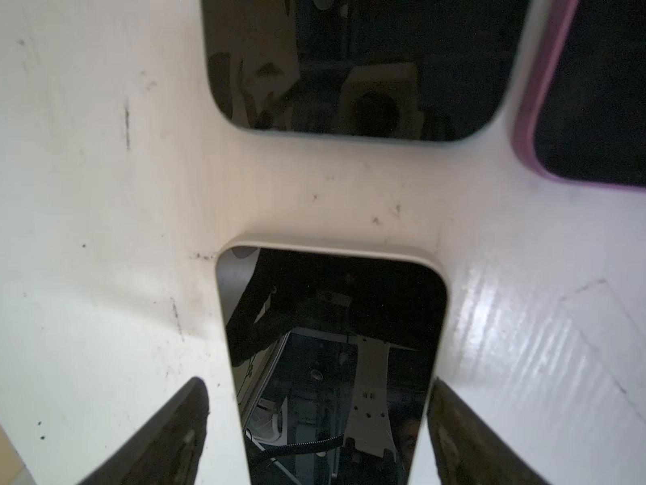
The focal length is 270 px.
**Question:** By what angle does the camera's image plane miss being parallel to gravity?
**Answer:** Approximately 66 degrees

